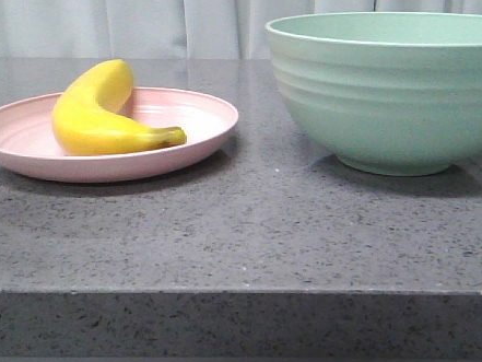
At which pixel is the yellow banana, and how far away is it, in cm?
(86, 119), 35.8 cm
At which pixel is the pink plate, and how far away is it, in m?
(21, 138), 0.441 m
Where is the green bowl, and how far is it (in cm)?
(381, 93), 30.8 cm
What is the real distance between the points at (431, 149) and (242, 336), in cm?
16.6
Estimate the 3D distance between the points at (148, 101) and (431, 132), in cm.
28.5
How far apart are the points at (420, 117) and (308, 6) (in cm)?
57.5
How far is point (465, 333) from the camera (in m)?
0.258
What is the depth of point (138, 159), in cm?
33.8
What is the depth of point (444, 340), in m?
0.260
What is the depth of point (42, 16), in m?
0.822
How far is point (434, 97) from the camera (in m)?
0.304
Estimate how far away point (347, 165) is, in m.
0.393
